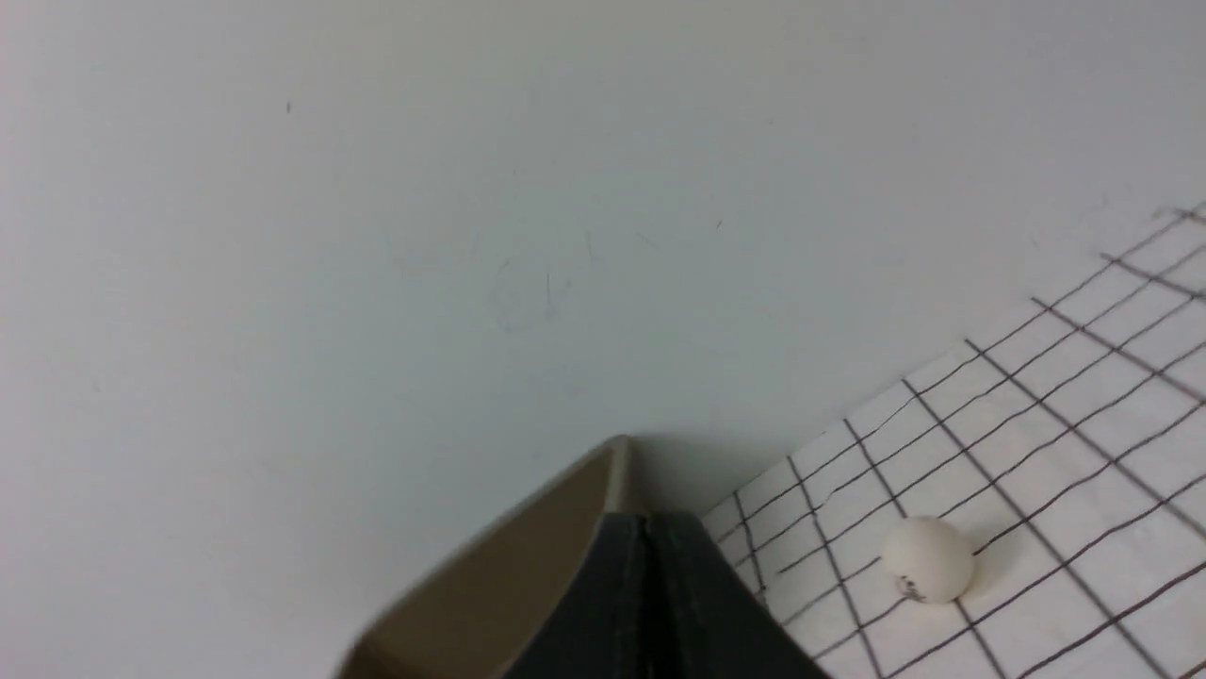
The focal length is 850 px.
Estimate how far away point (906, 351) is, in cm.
58.1
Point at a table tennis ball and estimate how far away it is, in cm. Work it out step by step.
Position in the image: (927, 550)
Opposite edges: (900, 524), (957, 596)
Apparent size = √((957 - 900)² + (596 - 524)²) = 92 px
Physical size ≈ 4.6 cm
Distance = focal length · physical size / apparent size = 850 · 4.6 / 92 = 42.5 cm
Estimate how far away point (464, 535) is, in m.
0.645
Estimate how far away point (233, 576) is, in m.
0.663
